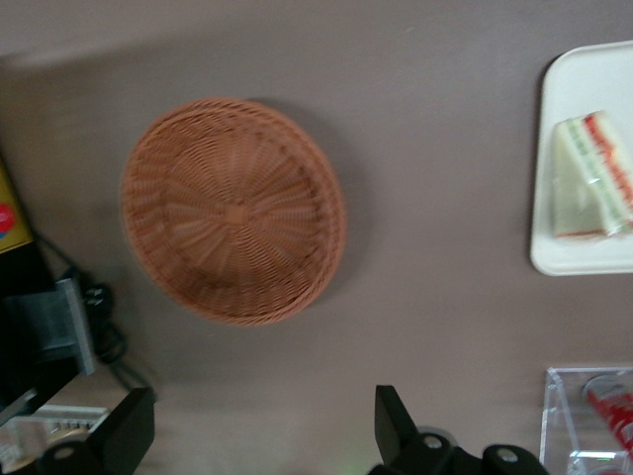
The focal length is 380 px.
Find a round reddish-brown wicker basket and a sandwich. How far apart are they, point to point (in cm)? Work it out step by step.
Round reddish-brown wicker basket: pixel (233, 210), depth ~ 52.0 cm
Sandwich: pixel (591, 177), depth ~ 44.5 cm
Offset across the image ~ 43.5 cm
Depth offset = 52.0 - 44.5 = 7.5 cm
Straight-line distance = sqrt(offset across the image**2 + depth offset**2) = sqrt(43.5**2 + 7.5**2) = 44.1 cm
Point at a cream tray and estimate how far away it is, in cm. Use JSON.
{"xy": [579, 260], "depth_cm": 48.6}
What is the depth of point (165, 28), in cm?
47.0
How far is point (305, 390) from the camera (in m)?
0.616
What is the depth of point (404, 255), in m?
0.520
